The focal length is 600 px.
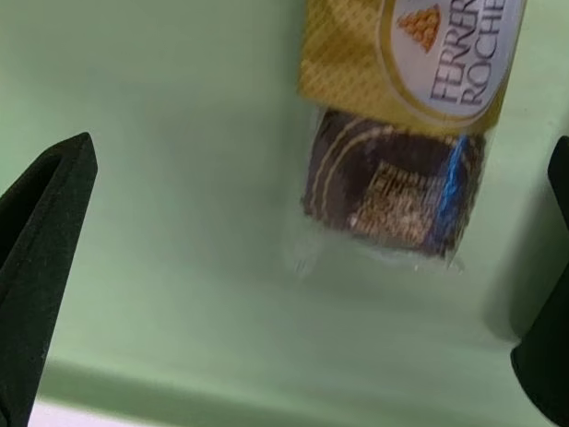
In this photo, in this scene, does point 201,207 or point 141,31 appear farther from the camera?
point 201,207

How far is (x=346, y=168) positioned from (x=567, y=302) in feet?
0.239

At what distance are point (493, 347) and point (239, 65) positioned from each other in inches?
4.62

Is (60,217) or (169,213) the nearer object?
(60,217)

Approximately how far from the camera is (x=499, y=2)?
116 mm

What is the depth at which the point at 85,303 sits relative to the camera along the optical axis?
0.190 meters

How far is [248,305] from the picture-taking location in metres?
0.187

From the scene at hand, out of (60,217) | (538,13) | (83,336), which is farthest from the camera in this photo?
(83,336)

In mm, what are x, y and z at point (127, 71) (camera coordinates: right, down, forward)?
(-42, -38, 155)

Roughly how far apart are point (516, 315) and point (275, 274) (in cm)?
7.5

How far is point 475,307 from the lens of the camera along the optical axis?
0.185m

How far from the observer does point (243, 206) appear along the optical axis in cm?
17.2

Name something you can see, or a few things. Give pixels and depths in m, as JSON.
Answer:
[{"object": "food", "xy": [420, 60], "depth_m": 0.123}]

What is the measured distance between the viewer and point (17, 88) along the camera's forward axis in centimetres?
15.9

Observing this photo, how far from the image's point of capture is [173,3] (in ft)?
0.484

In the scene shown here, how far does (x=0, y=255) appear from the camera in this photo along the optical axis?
0.278 ft

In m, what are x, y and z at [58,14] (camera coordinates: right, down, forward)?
(-0.058, -0.051, 0.150)

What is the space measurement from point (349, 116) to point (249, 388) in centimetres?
10.9
